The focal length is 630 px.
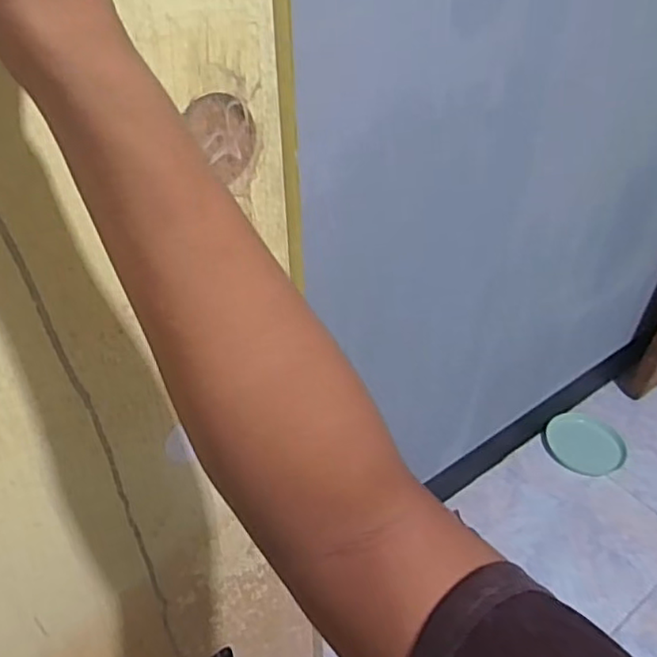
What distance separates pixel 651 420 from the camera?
5.487 ft

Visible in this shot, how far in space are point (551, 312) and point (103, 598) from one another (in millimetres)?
1017

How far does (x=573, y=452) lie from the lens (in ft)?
5.10

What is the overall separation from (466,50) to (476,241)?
29.4cm

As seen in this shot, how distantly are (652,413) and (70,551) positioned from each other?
1634mm

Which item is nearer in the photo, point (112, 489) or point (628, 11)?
point (112, 489)

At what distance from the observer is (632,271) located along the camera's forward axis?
5.034 feet

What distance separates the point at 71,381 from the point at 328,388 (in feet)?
0.64

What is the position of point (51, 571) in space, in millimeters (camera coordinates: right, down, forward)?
(-205, 181, 465)

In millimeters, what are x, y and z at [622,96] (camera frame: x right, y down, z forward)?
(455, -360, 969)

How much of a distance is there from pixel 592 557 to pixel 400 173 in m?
1.01

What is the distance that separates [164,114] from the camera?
0.23 metres

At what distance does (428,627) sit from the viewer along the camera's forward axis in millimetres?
282

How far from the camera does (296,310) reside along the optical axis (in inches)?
11.52

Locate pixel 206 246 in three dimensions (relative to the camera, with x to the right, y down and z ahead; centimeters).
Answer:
(-4.9, -3.3, 25.1)

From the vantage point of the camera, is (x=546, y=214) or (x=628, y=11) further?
(x=546, y=214)

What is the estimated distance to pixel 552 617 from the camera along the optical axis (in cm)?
28.4

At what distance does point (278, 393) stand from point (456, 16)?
0.54 meters

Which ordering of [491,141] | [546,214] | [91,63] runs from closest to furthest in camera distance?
[91,63] → [491,141] → [546,214]

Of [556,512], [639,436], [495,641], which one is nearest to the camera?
[495,641]

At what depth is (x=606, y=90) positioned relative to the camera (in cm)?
91.8

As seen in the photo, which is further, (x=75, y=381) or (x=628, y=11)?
(x=628, y=11)

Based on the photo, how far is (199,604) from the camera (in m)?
0.60
